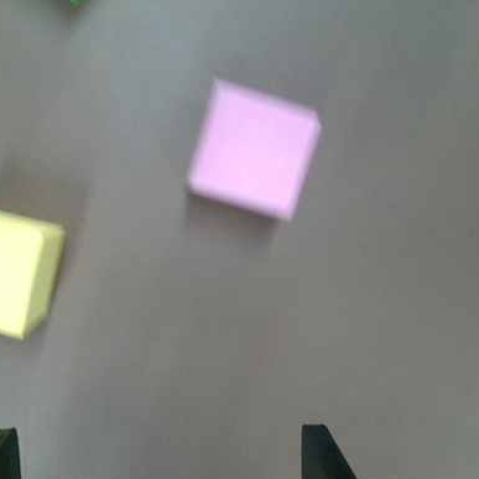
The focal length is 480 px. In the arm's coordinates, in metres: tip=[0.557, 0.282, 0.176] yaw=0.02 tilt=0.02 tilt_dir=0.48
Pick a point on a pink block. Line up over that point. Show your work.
Pink block: at (256, 145)
Where the gripper would land: (171, 316)
Error right in the picture ≈ 0.051 m
Error up in the picture ≈ 0.111 m
Picture right, in the arm's axes = (cos(yaw), sin(yaw)) = (cos(0.02), sin(0.02)) = (1.000, 0.020)
Picture up, in the arm's axes = (-sin(yaw), cos(yaw)) = (-0.020, 1.000)
Move = error right × picture right + error up × picture up = 0.051 × (1.000, 0.020) + 0.111 × (-0.020, 1.000) = (0.049, 0.112) m
Goal = tip + move = (0.557, 0.282) + (0.049, 0.112) = (0.606, 0.394) m
Length of the move = √(0.049² + 0.112²) = 0.122 m
Lined up before moving (within 0.02 m)? 0.122 ≥ 0.02, so no
